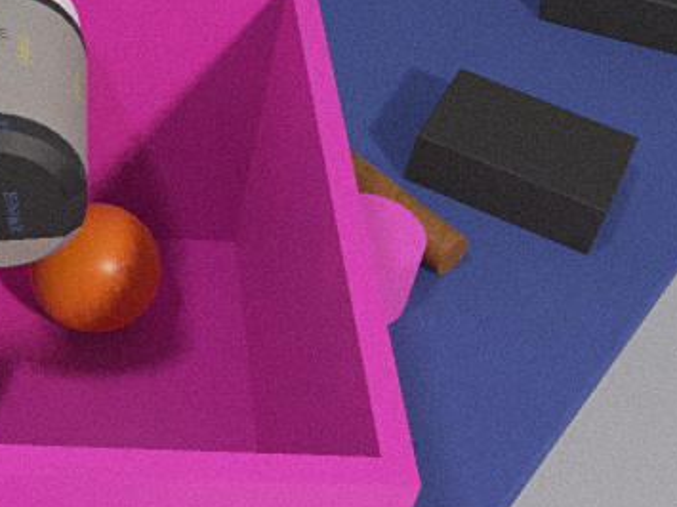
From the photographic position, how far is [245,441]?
64.7 centimetres

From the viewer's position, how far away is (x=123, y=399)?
2.130 ft

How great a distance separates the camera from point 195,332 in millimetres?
691

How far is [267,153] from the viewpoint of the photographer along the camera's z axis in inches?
26.14

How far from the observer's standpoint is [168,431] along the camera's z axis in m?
0.641
